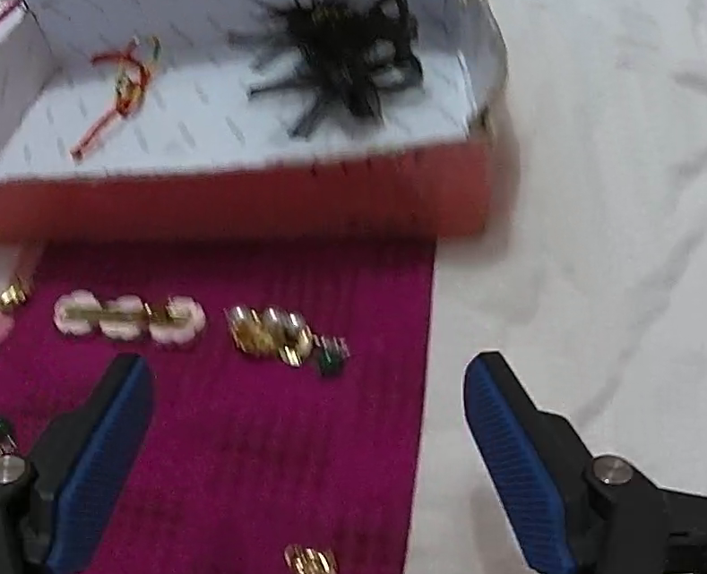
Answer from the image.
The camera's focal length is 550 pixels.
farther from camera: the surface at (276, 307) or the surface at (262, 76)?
the surface at (262, 76)
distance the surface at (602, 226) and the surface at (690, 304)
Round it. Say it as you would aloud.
five centimetres
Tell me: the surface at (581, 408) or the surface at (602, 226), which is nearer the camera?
the surface at (581, 408)
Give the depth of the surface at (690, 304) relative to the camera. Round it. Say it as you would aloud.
seventeen centimetres
